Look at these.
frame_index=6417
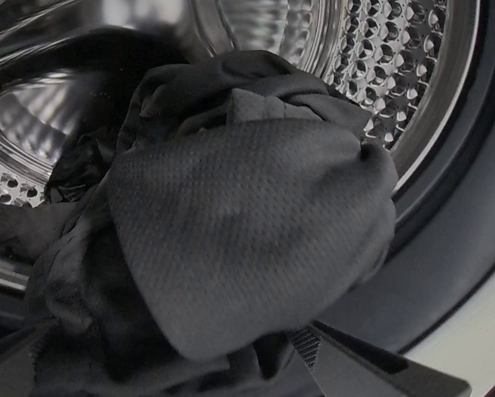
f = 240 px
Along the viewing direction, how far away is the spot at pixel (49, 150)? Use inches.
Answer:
9.0 inches
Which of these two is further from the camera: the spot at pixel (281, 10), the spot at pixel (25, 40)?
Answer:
The spot at pixel (281, 10)
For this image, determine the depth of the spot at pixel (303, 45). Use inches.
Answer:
12.3 inches
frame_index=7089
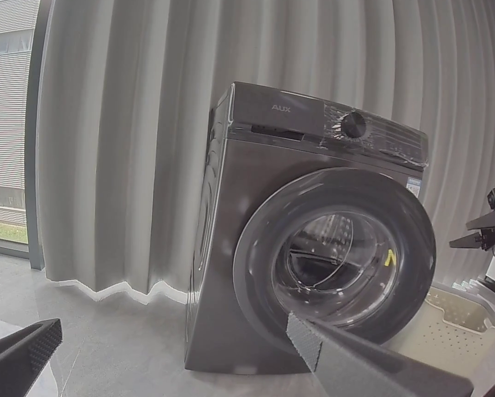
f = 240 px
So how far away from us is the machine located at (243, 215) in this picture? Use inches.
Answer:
21.9 inches
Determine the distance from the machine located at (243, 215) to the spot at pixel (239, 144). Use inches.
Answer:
6.2 inches
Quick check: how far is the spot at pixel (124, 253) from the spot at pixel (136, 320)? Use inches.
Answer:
11.4 inches
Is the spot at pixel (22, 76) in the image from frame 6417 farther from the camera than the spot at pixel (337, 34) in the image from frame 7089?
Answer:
No
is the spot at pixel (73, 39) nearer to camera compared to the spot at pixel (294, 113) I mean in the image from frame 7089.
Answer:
No
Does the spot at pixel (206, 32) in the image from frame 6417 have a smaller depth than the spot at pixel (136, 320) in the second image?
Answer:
Yes
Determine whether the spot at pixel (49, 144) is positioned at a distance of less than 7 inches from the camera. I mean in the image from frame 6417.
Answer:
No
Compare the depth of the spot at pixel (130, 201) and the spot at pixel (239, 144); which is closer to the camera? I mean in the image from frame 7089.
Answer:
The spot at pixel (239, 144)
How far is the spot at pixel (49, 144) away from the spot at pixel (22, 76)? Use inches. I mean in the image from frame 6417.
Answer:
3.7 inches
